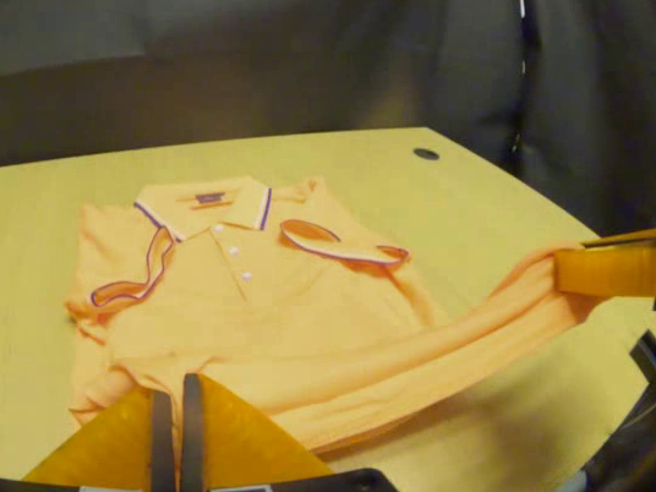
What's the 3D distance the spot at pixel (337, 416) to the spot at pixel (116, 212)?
Best guess: 40.7 centimeters.

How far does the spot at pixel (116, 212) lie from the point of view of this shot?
It's roughly 44.0 centimeters from the lens.

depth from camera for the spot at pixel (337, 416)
Its depth is about 17.6 centimeters.

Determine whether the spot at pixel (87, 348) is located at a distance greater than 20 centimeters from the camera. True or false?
True

